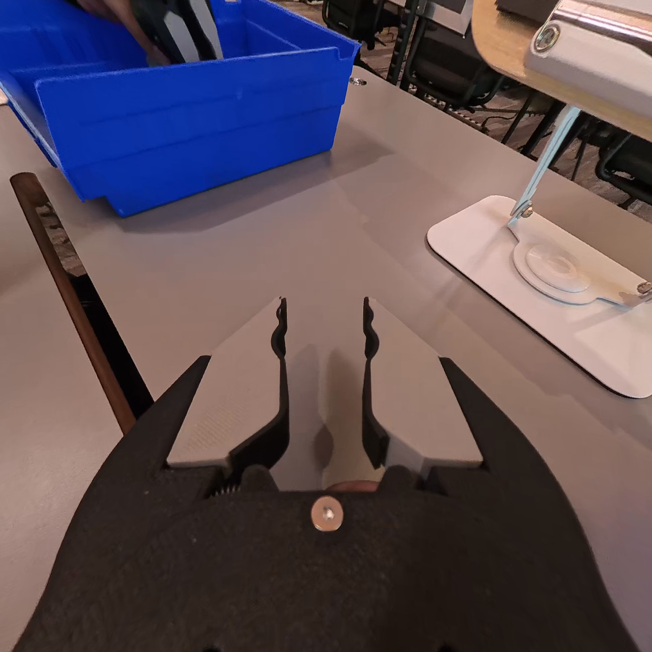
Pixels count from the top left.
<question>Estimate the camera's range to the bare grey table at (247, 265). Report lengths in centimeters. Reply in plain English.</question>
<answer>The range from the camera to the bare grey table at (247, 265) is 23.8 cm.</answer>
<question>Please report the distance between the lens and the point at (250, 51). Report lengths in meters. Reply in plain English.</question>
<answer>Looking through the camera, the point at (250, 51) is about 0.382 m away.</answer>
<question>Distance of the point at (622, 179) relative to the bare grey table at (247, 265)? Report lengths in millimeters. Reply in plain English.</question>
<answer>From the bare grey table at (247, 265) to the point at (622, 179) it is 1886 mm.</answer>
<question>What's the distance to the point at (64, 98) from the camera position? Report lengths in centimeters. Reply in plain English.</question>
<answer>From the lens, the point at (64, 98) is about 16.9 cm away.</answer>
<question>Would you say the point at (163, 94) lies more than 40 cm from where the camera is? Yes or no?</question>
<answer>No</answer>
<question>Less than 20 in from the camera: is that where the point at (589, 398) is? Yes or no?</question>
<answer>Yes</answer>
